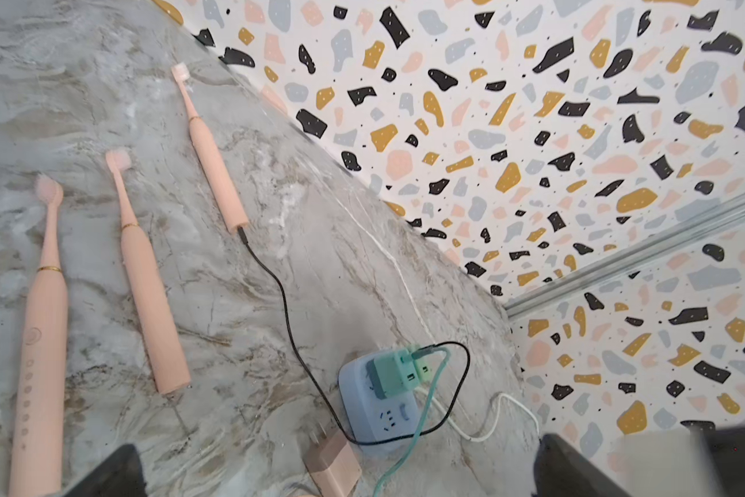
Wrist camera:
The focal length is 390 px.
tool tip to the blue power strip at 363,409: 0.334 m
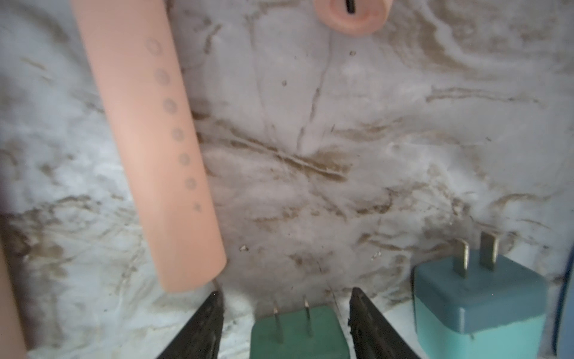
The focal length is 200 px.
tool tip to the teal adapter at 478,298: 0.078 m
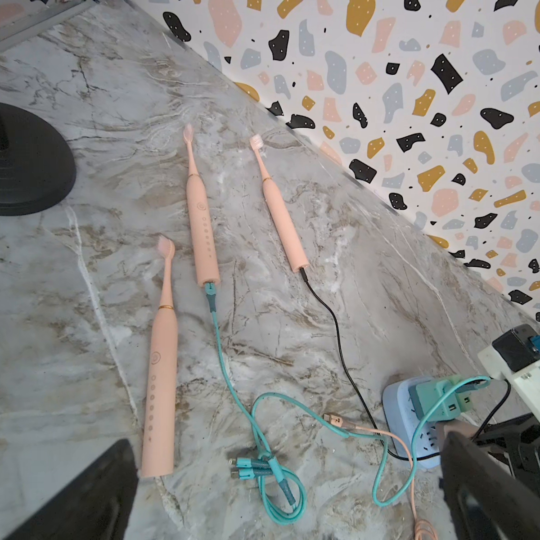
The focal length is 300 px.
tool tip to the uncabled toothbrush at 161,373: 0.205 m
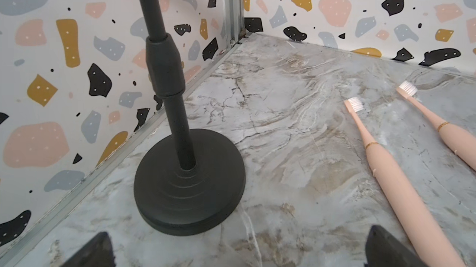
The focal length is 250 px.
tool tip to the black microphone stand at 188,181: 0.156 m
